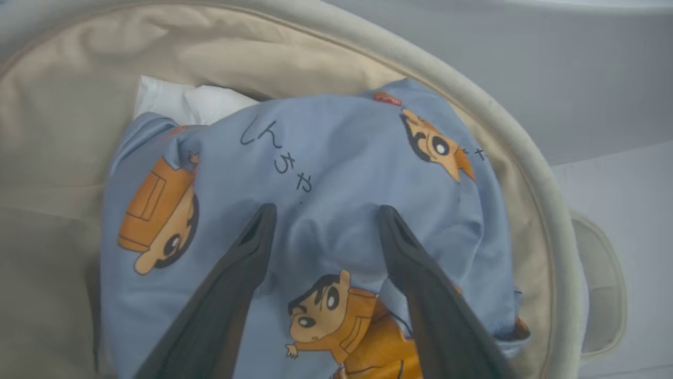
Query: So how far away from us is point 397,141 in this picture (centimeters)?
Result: The estimated depth of point 397,141 from the camera is 10.9 centimeters.
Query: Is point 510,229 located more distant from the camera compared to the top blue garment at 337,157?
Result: Yes.
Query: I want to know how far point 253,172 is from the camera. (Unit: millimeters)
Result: Point 253,172 has a depth from the camera of 109 millimeters.
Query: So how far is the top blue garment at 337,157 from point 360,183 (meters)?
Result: The vector from the top blue garment at 337,157 to point 360,183 has a length of 0.016 meters.
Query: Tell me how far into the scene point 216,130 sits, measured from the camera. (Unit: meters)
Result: The range from the camera to point 216,130 is 0.119 meters.
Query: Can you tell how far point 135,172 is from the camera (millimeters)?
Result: Measured from the camera, point 135,172 is 125 millimeters away.
